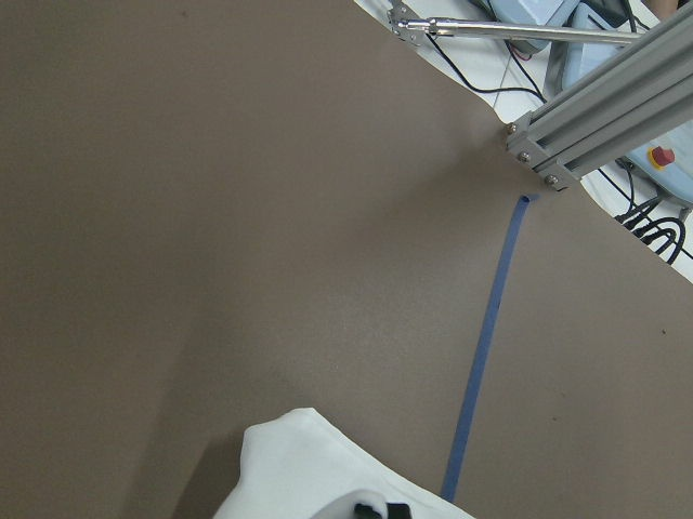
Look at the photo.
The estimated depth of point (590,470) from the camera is 35.5 cm.
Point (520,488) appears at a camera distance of 32.0 cm.
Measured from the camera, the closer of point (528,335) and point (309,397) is point (309,397).
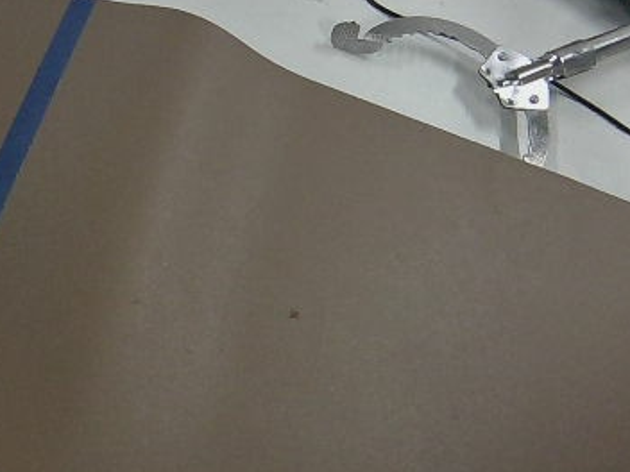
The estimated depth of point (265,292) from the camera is 31.8 cm.
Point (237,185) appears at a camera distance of 33.5 cm.
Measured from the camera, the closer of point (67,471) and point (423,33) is point (67,471).
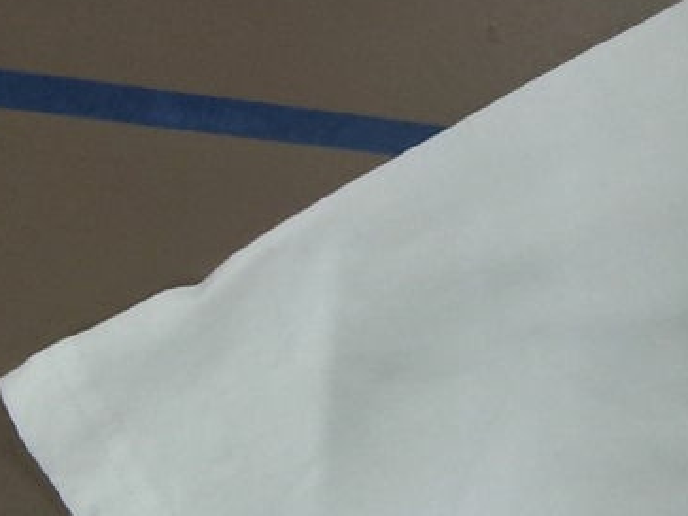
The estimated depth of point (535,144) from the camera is 24.7 cm.
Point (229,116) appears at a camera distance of 22.9 cm.
